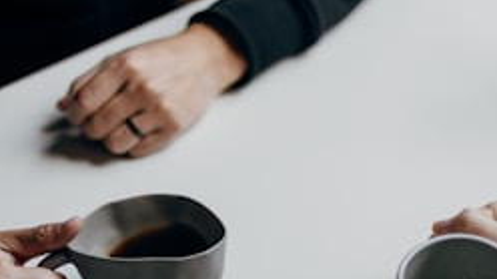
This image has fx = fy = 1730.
How far into the scene is the surface at (325, 47), counting from the camera?
Answer:
1.37 m.
how far away is the gray ceramic mug seen at (147, 265) from the camera in this shot
Answer:
1.06 m.
If I'm looking through this camera, how far away is the surface at (173, 175)?
Answer:
1.26 m.
Identify whichever of the surface at (173, 71) and the surface at (489, 263) lies farther from the camera.
Answer:
The surface at (173, 71).
